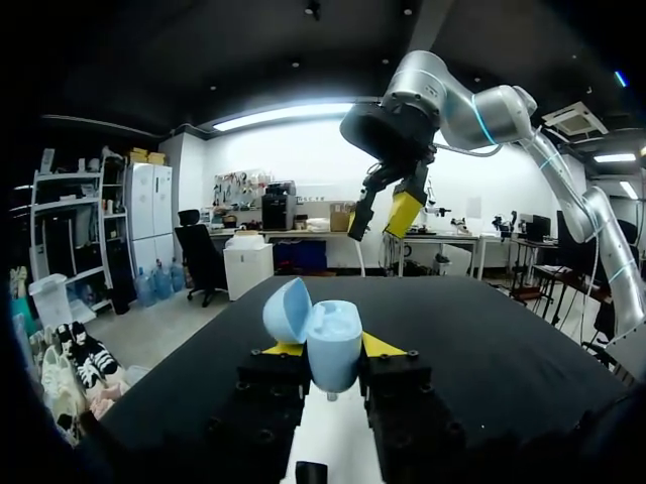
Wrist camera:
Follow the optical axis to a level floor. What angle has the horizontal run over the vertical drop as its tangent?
roughly 82 degrees
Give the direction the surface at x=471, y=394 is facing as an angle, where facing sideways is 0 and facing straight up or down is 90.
roughly 90 degrees
